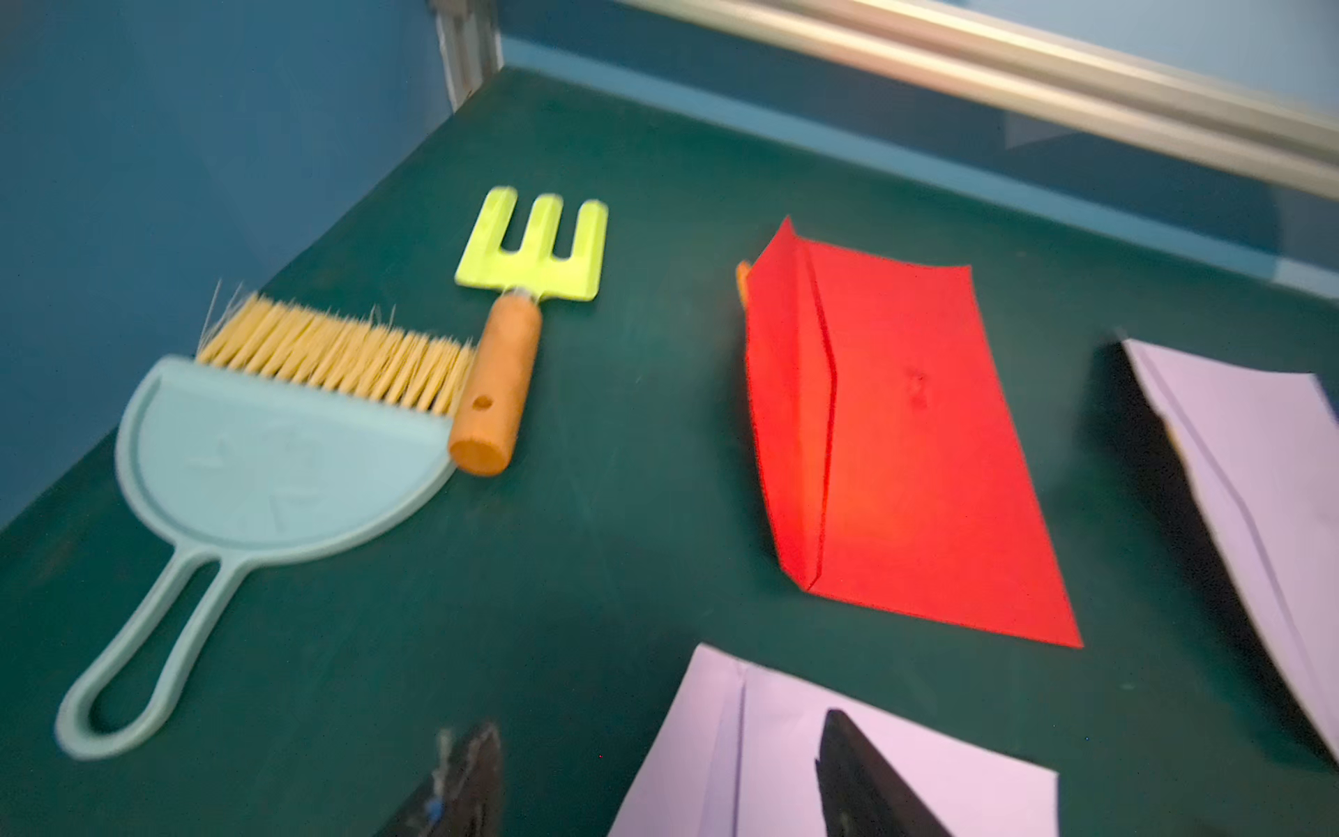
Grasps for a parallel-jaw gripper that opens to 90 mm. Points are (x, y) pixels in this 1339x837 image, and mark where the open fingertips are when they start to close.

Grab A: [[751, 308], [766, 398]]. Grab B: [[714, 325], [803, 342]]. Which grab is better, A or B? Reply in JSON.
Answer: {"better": "B", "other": "too_narrow"}

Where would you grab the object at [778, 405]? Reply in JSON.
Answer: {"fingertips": [[702, 338], [815, 361]]}

